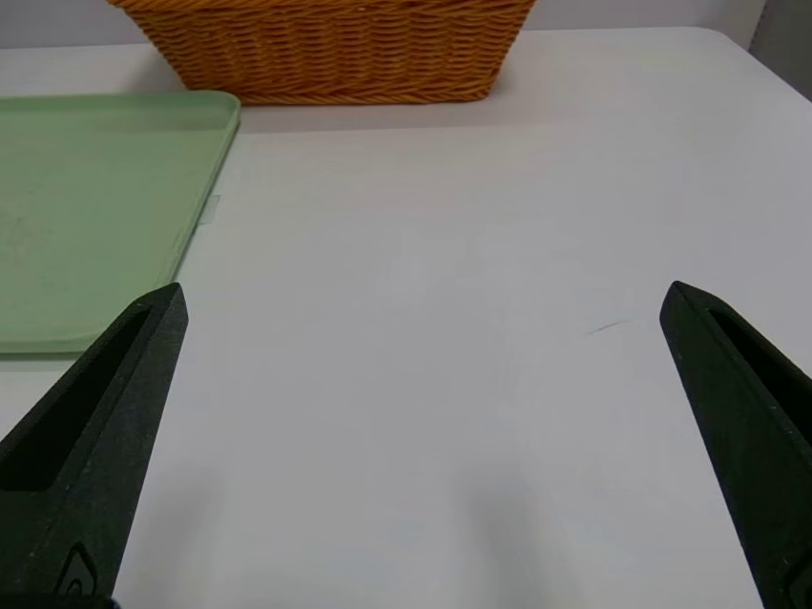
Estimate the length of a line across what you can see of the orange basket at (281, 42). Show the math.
Real size ≈ 24.1 cm
Opposite edges: (153, 42), (510, 42)
Size in the image = 510 - 153 = 357 px
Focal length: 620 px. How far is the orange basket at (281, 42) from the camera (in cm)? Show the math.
Depth = focal length * real size / size in the image = 620 * 24.1 / 357 = 41.9 cm
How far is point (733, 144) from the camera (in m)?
0.384
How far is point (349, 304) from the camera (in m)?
0.283
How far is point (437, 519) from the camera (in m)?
0.200
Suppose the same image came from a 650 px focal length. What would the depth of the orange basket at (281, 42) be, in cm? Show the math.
Depth = focal length * real size / size in the image = 650 * 24.1 / 357 = 43.9 cm
